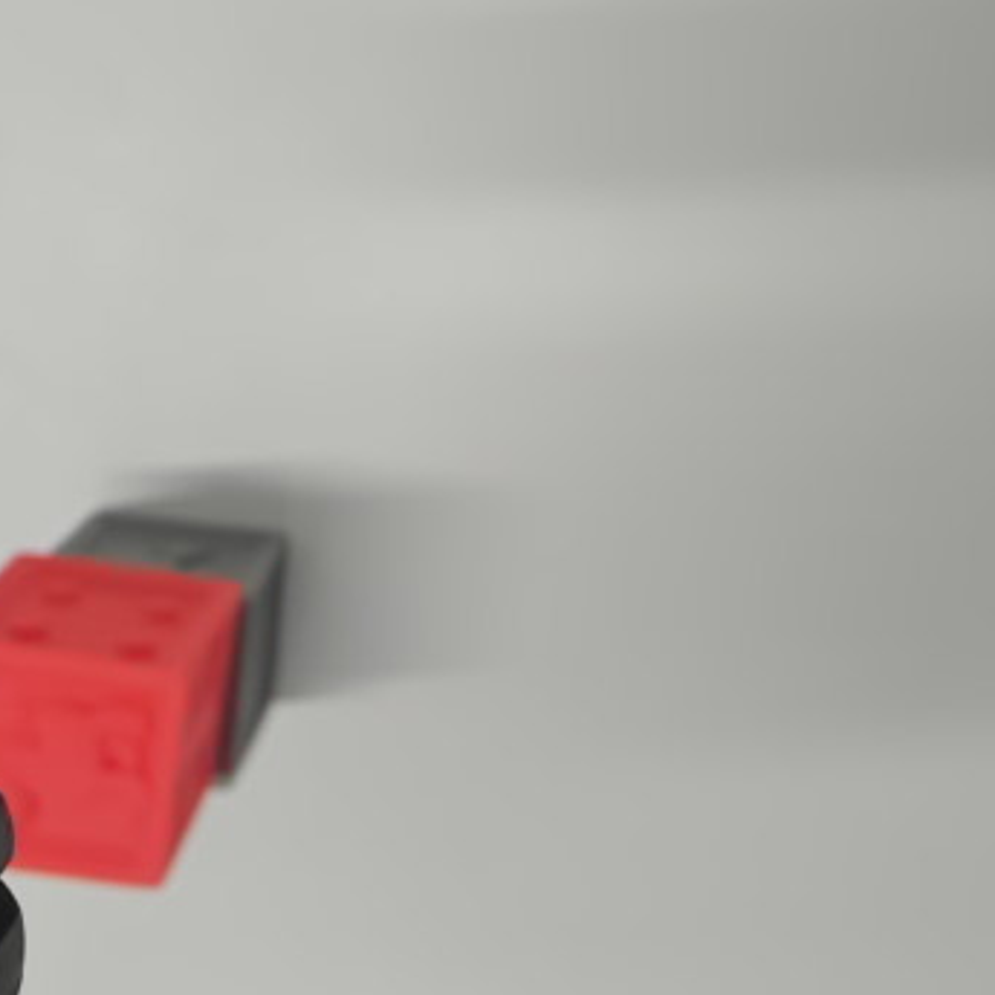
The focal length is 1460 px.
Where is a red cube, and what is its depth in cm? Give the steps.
Location: (79, 678)
Edges: (53, 869), (97, 562)
Size in the image = sqrt((97 - 53)**2 + (869 - 562)**2) = 310 px
True size ~ 7.2 cm
Depth = focal length * true size / size in the image = 1460 * 7.2 / 310 = 33.9 cm
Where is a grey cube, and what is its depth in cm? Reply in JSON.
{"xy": [125, 533], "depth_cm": 40.3}
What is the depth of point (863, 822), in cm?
44.4
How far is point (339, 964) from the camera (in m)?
0.451
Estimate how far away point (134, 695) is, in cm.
31.7
